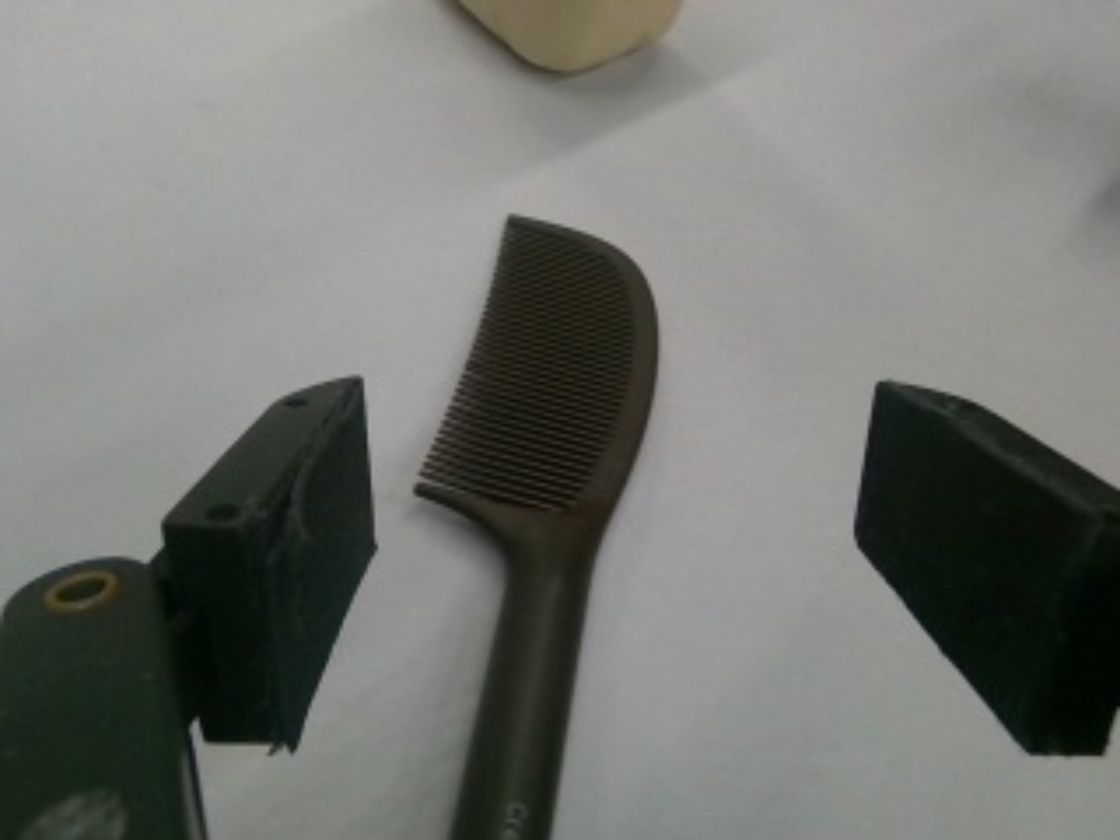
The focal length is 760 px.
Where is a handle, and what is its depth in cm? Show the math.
Pixel: (516, 754)
Endpoints: (485, 691), (568, 707)
Apparent size = √((568 − 485)² + (707 − 691)²) = 85 px
Physical size ≈ 1.7 cm
Depth = focal length × physical size / apparent size = 760 × 1.7 / 85 = 15.2 cm
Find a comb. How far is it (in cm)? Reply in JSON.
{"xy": [537, 446], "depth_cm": 19.2}
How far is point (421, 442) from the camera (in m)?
0.191
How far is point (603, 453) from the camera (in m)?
0.195
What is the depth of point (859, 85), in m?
0.344
